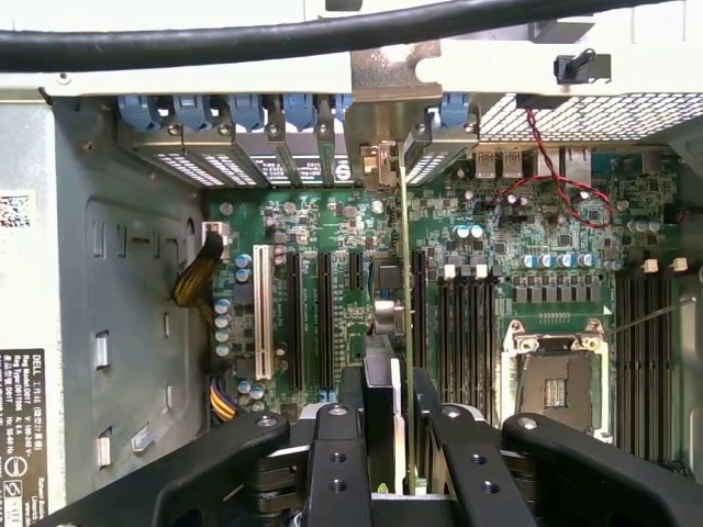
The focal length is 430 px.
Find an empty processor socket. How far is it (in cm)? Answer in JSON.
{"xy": [560, 380], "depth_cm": 29.5}
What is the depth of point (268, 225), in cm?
28.4
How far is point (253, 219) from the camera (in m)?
0.286
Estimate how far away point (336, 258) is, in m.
0.288
